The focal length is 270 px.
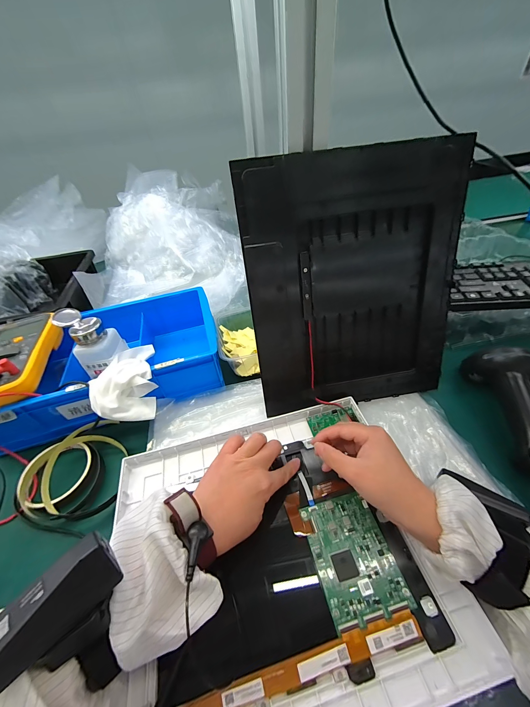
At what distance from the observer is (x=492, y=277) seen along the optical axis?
0.45 meters

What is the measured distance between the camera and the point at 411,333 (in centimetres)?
34.4

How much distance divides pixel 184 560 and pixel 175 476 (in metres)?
0.14

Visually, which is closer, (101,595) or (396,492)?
(101,595)

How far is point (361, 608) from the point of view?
22.6cm

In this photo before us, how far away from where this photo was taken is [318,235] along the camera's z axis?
28.3 cm

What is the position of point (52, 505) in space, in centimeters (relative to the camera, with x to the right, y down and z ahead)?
(-24.2, 17.4, 31.0)

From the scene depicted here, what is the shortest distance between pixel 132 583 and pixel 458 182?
0.46 meters

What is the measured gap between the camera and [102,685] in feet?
0.58

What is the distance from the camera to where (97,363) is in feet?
1.24

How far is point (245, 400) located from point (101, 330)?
8.81 inches

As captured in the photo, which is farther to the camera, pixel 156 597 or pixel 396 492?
pixel 396 492

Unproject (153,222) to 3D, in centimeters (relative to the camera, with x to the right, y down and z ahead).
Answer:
(-27.6, -32.3, 67.0)

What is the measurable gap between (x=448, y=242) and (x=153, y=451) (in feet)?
1.41

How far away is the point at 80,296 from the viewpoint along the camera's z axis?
2.017ft

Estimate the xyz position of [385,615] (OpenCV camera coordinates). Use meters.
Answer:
(0.099, 0.214, 0.222)

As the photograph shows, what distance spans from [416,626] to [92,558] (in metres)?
0.25

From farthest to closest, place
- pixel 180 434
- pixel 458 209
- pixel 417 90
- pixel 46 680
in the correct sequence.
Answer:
1. pixel 417 90
2. pixel 180 434
3. pixel 458 209
4. pixel 46 680

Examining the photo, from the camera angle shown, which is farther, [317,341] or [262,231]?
[317,341]

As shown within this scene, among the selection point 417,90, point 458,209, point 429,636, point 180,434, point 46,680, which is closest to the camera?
point 46,680

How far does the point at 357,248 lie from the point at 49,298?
2.575 ft

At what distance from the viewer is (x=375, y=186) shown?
269 mm

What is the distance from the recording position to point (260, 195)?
255 mm
